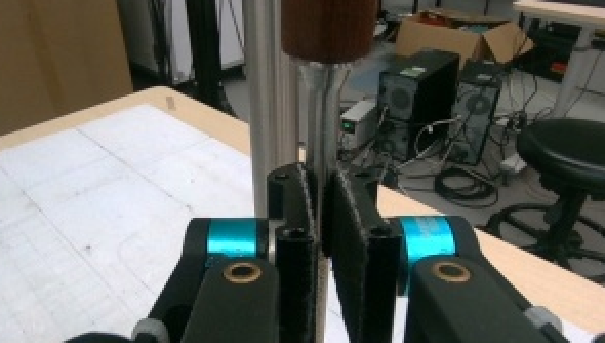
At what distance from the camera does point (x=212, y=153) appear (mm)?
628 mm
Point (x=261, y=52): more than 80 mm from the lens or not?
Yes
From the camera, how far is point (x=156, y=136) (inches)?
26.6 in
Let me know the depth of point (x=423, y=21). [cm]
295.8 cm
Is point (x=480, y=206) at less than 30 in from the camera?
No
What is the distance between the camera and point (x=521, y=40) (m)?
2.821 m
